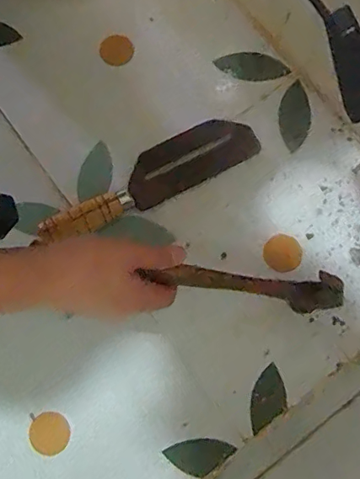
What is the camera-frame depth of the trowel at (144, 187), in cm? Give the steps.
Edge pixels: (31, 243), (252, 129)
Physical span across the view: about 26.9 cm
Apparent span = sqrt((252 - 31)^2 + (243 - 129)^2) = 249 px
Focal length: about 480 px
Depth = focal length * physical span / apparent span = 480 * 26.9 / 249 = 51.9 cm
